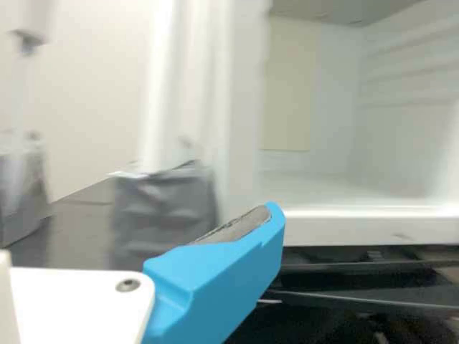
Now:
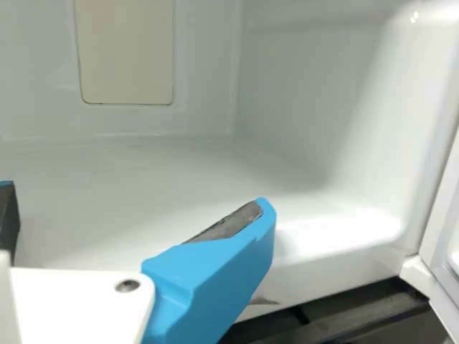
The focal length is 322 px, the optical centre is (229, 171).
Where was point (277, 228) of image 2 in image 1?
[404, 206]
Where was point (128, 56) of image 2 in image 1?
[286, 123]
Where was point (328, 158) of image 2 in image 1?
[428, 179]
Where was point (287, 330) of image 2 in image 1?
[413, 256]
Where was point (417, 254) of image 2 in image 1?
out of view
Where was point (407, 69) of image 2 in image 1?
out of view
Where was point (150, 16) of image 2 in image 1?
[302, 100]
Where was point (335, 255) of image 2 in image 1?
[439, 217]
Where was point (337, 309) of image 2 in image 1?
[441, 252]
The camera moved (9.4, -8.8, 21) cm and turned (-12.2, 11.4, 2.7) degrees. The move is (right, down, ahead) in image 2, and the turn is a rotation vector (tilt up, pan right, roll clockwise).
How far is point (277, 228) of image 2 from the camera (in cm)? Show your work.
Match in image 1: (404, 206)
Lens distortion: small
With the camera's turn undone = (404, 206) rotated by (12.2, -11.4, -2.7) degrees = (328, 131)
Parallax in y = 131 - 228 = -97 px
Pixels from centre = 131 - 171 = -40 px
Depth = (focal length * move down - pixels from centre * move ahead) / parallax = (322 * (-8.8) - (-40) * 21) / (-97) = (-2833.6 - (-840)) / (-97) = -1993.6 / (-97) = 20.6 cm
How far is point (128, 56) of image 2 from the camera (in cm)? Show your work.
Match in image 1: (286, 123)
Lens distortion: small
With the camera's turn undone = (286, 123) rotated by (12.2, -11.4, -2.7) degrees = (218, 49)
Parallax in x = 218 - 128 = 90 px
Pixels from centre = 218 - 229 = -11 px
Depth = (focal length * move right - pixels from centre * move ahead) / parallax = (322 * 9.4 - (-11) * 21) / 90 = (3026.8 - (-231)) / 90 = 3257.8 / 90 = 36.2 cm
